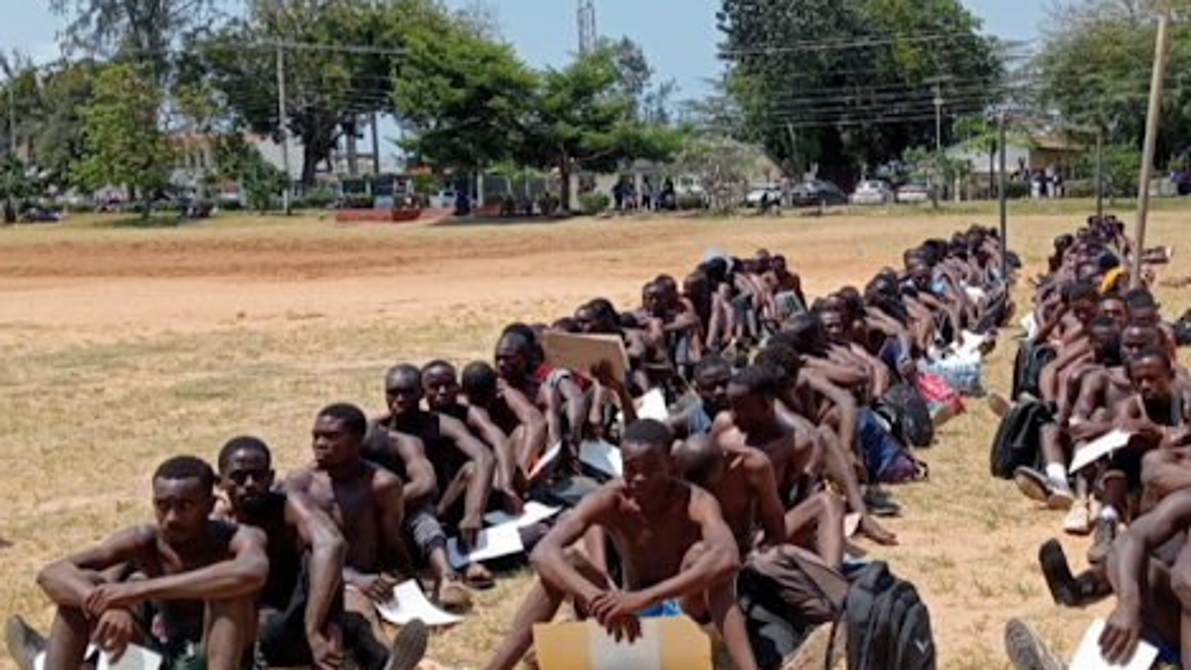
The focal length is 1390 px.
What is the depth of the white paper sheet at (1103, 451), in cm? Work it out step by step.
Opposite edges: (1069, 466), (1133, 433)
Real size ≈ 40.8 cm
Apparent size = √((1133 - 1069)² + (466 - 433)²) = 72 px
Distance from the camera = focal length × real size / apparent size = 1390 × 40.8 / 72 = 787.7 cm
